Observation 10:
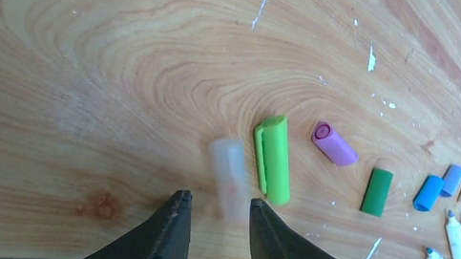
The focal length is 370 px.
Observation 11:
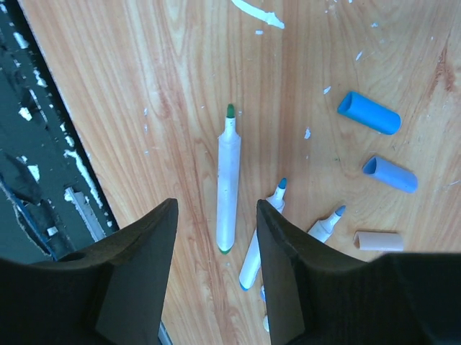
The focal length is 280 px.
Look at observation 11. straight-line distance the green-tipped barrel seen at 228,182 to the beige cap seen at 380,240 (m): 0.11
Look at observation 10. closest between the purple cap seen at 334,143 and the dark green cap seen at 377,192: purple cap
